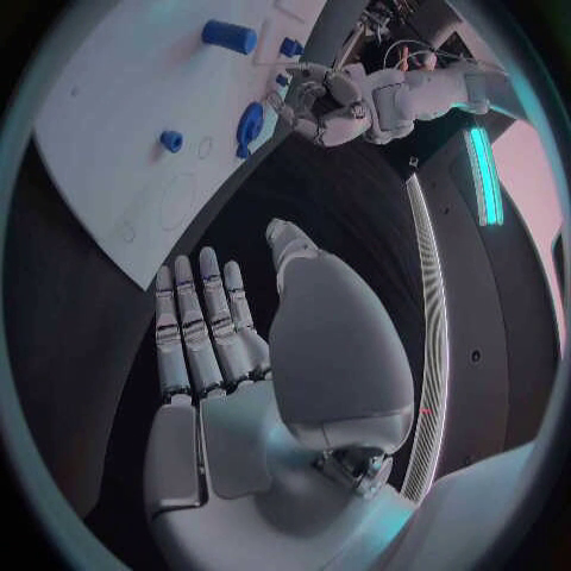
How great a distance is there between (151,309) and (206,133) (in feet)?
0.74

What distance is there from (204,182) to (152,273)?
12.2 cm

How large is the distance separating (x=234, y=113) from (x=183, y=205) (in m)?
0.12

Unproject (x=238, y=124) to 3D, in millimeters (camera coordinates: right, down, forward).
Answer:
(-62, -187, 182)

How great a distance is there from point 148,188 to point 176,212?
66 mm

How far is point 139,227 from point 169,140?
0.08m

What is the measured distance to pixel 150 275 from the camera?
166mm

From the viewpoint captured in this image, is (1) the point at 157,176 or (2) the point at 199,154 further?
(2) the point at 199,154

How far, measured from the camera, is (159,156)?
9.7 centimetres

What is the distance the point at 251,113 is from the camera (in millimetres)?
178

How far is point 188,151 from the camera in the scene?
12.9 centimetres

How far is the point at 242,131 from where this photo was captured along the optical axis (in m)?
0.19

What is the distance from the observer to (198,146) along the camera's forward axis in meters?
0.14

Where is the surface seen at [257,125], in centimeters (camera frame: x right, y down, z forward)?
(-3.7, -20.2, 20.3)

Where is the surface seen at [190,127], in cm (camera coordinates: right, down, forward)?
(-8.7, -12.1, 11.1)

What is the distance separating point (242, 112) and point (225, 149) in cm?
5.0

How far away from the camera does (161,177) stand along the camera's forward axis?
0.11 m

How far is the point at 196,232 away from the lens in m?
0.27

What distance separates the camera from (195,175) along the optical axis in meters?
0.17
